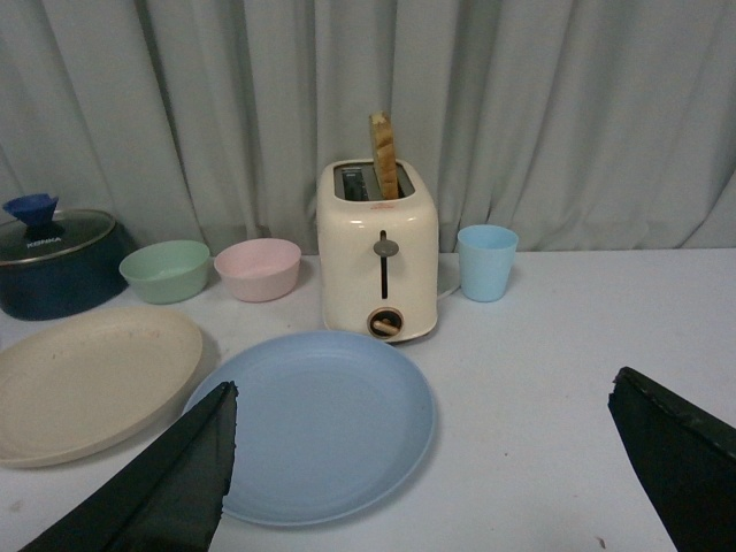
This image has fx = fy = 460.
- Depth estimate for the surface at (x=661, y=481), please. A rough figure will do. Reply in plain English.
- About 9 cm.
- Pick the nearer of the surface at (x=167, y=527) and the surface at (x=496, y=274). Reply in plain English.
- The surface at (x=167, y=527), it seems.
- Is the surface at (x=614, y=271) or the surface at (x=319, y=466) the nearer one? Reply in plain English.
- The surface at (x=319, y=466) is the nearer one.
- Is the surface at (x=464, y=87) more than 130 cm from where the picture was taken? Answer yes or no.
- No.
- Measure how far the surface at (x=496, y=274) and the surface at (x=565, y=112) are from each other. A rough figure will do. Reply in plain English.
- Roughly 23 cm.
